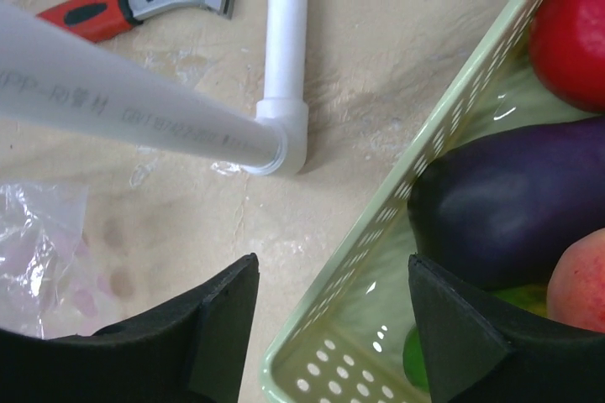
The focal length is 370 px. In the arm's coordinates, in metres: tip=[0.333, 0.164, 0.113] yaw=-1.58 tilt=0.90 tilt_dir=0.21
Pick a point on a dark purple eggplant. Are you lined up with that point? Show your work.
Dark purple eggplant: at (539, 184)
Going straight down, the gripper lands at: (344, 266)
Error right in the image ≈ 0.085 m
Error up in the image ≈ 0.037 m
Image right, in the arm's axes = (cos(yaw), sin(yaw)) = (cos(-1.58), sin(-1.58)) = (-0.009, -1.000)
Image up, in the arm's axes = (-sin(yaw), cos(yaw)) = (1.000, -0.009)
Move = error right × image right + error up × image up = 0.085 × (-0.009, -1.000) + 0.037 × (1.000, -0.009) = (0.036, -0.085) m
Goal = tip + move = (0.333, 0.164) + (0.036, -0.085) = (0.369, 0.079) m
Length of the move = √(0.036² + (-0.085)²) = 0.092 m
Lined up (within 0.02 m)? 0.092 ≥ 0.02, so no
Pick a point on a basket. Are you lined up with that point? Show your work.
Basket: at (334, 353)
Going straight down, the gripper lands at: (344, 266)
Error right in the image ≈ -0.019 m
Error up in the image ≈ -0.057 m
Image right, in the arm's axes = (cos(yaw), sin(yaw)) = (cos(-1.58), sin(-1.58)) = (-0.009, -1.000)
Image up, in the arm's axes = (-sin(yaw), cos(yaw)) = (1.000, -0.009)
Move = error right × image right + error up × image up = -0.019 × (-0.009, -1.000) + (-0.057) × (1.000, -0.009) = (-0.057, 0.020) m
Goal = tip + move = (0.333, 0.164) + (-0.057, 0.020) = (0.276, 0.184) m
Length of the move = √((-0.057)² + 0.020²) = 0.060 m
Lined up (within 0.02 m)? 0.060 ≥ 0.02, so no
